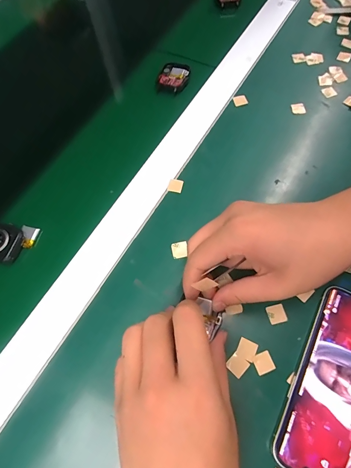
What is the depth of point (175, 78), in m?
0.369
